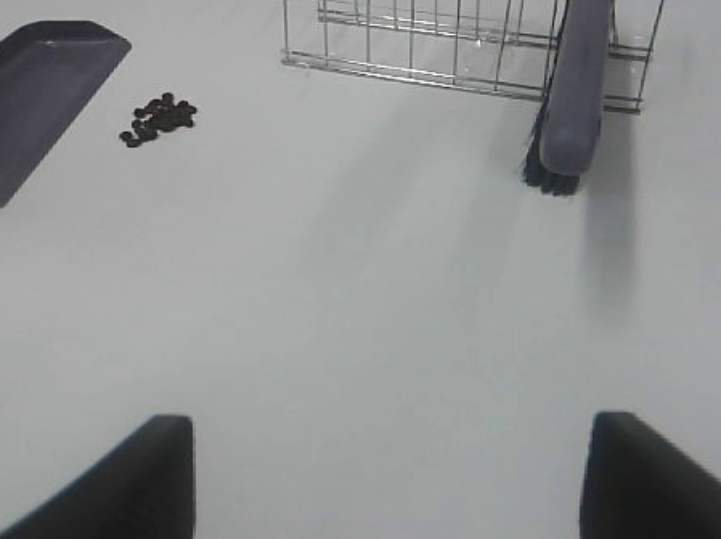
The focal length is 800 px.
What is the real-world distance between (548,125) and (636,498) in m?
0.337

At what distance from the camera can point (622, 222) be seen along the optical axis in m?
0.532

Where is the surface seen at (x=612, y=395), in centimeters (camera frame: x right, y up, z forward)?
(13.7, -6.9, 43.4)

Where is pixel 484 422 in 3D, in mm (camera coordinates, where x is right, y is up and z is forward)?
(66, -81, 425)

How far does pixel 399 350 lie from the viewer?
1.509 ft

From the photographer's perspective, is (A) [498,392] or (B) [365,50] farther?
(B) [365,50]

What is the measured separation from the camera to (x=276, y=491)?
40.1cm

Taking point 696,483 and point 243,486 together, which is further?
point 243,486

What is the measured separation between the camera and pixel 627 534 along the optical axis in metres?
0.102

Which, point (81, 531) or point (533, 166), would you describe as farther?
point (533, 166)

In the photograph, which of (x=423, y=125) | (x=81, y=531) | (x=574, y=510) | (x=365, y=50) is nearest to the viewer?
(x=81, y=531)

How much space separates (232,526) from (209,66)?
16.25 inches

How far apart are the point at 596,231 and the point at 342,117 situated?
0.709ft

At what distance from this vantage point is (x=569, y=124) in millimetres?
402

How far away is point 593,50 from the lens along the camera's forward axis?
18.83 inches

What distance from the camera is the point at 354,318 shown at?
47.8 cm

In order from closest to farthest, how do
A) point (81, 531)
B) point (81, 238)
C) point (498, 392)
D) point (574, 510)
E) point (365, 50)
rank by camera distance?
1. point (81, 531)
2. point (574, 510)
3. point (498, 392)
4. point (81, 238)
5. point (365, 50)

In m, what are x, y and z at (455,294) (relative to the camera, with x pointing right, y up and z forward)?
(0.058, -0.015, 0.489)

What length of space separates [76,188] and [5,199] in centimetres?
4.5

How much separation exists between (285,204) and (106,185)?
0.126 meters

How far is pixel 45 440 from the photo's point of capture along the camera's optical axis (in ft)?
1.398

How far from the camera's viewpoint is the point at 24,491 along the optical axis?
407mm

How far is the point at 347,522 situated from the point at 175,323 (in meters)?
0.163
